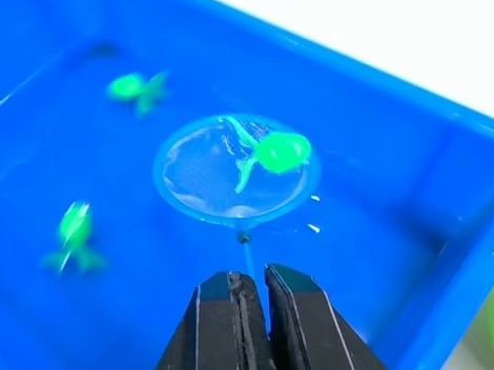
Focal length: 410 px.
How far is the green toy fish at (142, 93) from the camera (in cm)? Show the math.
True size ≈ 3.8 cm
Endpoints: (108, 95), (165, 93)
Apparent size = √((165 − 108)² + (95 − 93)²) = 57 px
Depth = focal length × true size ÷ apparent size = 410 × 3.8 ÷ 57 = 27.3 cm
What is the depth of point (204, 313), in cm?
7.1
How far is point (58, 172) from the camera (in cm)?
24.1
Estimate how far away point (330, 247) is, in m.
0.202
